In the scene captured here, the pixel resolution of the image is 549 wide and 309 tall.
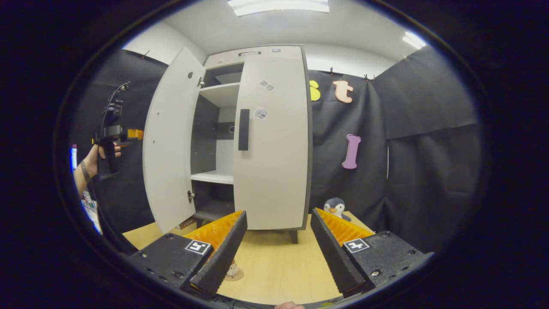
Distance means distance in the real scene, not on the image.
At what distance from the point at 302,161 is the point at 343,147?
653 millimetres

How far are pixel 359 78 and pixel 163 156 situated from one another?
5.070 feet

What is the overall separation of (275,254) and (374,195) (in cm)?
97.7

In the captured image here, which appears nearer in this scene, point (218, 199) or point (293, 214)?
point (293, 214)

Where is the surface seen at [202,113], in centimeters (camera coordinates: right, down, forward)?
(-36.7, -25.8, 59.4)

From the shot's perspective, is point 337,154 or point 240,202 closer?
point 240,202

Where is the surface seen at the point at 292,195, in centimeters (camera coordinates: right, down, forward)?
(6.4, 15.8, 48.0)

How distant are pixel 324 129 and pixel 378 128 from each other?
0.50 m

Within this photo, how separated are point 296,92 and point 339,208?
633 millimetres

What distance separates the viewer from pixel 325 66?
0.99 meters

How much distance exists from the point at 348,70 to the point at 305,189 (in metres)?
1.36

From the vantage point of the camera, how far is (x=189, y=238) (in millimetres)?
69

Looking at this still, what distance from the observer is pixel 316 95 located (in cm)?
97.9

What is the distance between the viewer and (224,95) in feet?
1.94

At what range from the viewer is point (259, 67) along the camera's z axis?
46.0 centimetres

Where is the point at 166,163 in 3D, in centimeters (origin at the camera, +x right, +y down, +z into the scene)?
(-39.1, 2.2, 38.2)

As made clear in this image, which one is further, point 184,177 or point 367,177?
point 367,177

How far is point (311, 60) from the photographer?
3.309ft

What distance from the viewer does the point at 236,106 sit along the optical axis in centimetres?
77.8

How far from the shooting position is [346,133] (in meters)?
0.95

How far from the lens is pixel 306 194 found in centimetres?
48.5
